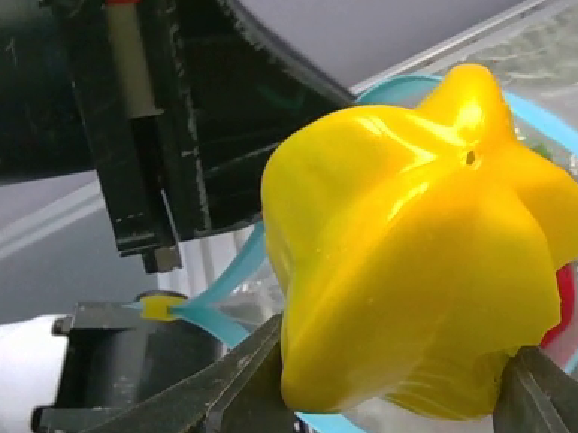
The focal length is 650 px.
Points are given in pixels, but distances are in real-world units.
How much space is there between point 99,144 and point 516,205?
0.115 m

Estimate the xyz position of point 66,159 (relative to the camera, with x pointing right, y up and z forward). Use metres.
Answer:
(-0.058, 0.015, 0.189)

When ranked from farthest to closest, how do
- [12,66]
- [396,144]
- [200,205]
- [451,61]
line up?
[451,61] → [200,205] → [12,66] → [396,144]

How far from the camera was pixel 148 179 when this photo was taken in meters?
0.190

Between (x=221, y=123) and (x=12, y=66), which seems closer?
(x=12, y=66)

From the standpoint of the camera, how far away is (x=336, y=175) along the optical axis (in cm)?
10.5

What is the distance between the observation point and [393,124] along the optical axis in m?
0.100

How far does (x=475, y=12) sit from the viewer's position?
22.45 inches

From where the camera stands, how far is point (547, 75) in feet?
1.558

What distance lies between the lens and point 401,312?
10.3 cm

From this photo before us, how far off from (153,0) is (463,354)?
0.363 ft

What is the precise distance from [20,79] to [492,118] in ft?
0.403

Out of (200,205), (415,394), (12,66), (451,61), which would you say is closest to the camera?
(415,394)

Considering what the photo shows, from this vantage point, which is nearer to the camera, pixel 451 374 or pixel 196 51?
pixel 451 374

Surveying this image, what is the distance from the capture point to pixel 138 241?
0.629 feet

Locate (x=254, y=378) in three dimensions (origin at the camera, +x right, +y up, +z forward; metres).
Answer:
(-0.005, -0.026, 0.108)

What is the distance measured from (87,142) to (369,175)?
0.350 feet

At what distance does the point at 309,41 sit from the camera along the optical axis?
1.869 feet

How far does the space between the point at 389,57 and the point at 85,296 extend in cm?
33.4

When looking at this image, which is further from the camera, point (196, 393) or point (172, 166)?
point (172, 166)

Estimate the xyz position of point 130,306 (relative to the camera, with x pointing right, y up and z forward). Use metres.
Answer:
(-0.077, -0.045, 0.343)

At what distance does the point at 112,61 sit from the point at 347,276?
3.77 inches

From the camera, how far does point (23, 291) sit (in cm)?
62.0
